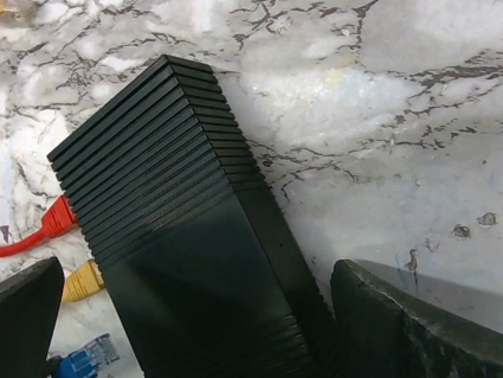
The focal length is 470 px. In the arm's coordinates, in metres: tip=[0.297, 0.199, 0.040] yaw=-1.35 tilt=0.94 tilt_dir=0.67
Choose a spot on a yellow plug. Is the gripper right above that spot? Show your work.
Yellow plug: at (84, 281)
Spot straight below the gripper: (195, 271)
Error right in the image ≈ -0.061 m
Error up in the image ≈ -0.011 m
Image right, in the arm's axes = (cos(yaw), sin(yaw)) = (cos(-1.35), sin(-1.35)) = (0.219, -0.976)
Image up, in the arm's axes = (-sin(yaw), cos(yaw)) = (0.976, 0.219)
Move = error right * image right + error up * image up = -0.061 * (0.219, -0.976) + (-0.011) * (0.976, 0.219) = (-0.024, 0.057) m
Goal = tip + move = (0.297, 0.199) + (-0.024, 0.057) = (0.273, 0.256) m
Length of the move = sqrt((-0.024)^2 + 0.057^2) = 0.062 m
Lined up (within 0.02 m)? 0.062 >= 0.02, so no
